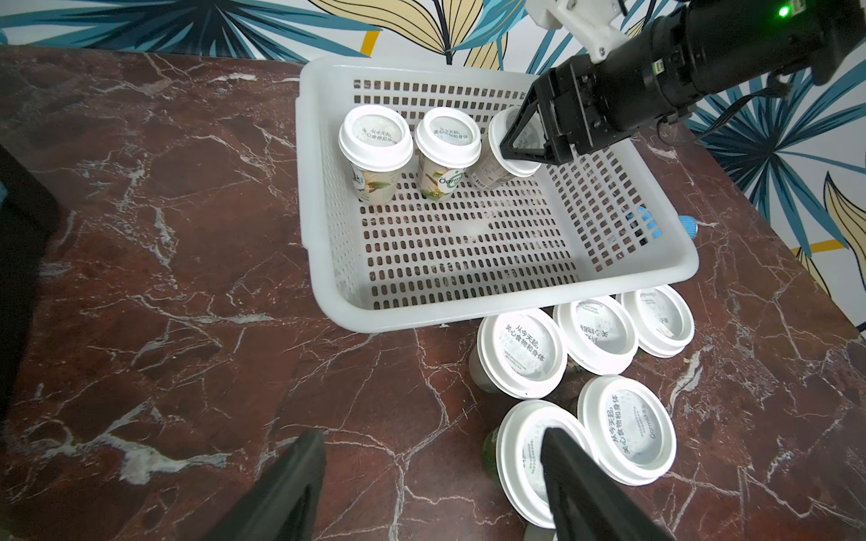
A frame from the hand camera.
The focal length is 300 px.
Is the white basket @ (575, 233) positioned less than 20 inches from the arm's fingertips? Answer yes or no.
yes
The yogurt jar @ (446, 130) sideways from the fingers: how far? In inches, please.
right 0.6 inches
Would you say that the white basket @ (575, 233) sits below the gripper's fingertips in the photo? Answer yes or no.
no
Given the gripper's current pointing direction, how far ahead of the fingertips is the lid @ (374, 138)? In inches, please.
10.6 inches
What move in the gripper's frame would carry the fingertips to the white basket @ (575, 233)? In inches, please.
right 7.3 inches; down 2.0 inches; forward 12.1 inches
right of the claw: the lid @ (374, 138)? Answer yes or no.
no
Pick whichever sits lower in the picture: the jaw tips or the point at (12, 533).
the point at (12, 533)
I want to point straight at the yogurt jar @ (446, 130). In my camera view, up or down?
up
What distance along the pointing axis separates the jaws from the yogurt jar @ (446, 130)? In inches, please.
11.6 inches
